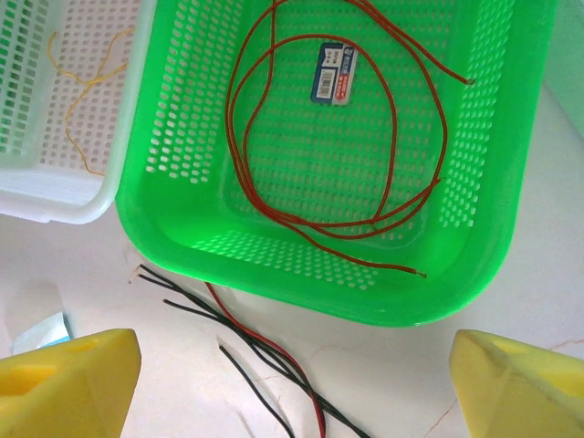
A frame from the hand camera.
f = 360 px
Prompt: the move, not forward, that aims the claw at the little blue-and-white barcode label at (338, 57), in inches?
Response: right by 1.5in; up by 2.3in

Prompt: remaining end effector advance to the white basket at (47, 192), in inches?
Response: 8.8in

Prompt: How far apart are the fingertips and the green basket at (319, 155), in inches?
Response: 9.5in

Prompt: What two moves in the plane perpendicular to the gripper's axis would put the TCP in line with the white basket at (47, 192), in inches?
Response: left by 8.7in; down by 1.9in

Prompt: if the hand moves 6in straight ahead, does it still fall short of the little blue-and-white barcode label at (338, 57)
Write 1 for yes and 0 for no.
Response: 1

